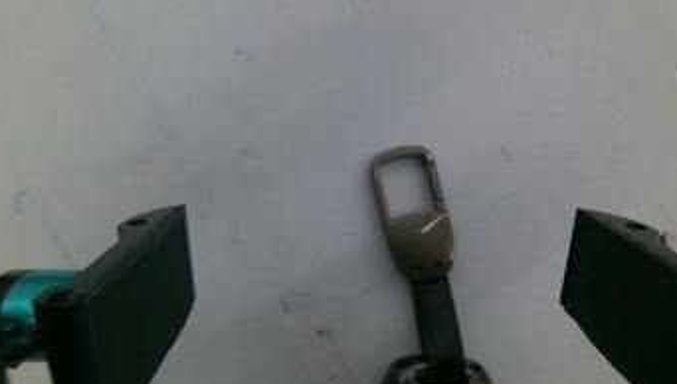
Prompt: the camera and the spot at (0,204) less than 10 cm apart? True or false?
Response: False.

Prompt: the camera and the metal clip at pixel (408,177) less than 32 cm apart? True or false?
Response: True.

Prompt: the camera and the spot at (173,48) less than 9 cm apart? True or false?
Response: False.

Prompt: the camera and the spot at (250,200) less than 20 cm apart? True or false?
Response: True.

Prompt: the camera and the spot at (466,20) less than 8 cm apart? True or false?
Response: False.

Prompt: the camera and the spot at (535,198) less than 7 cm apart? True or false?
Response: False.

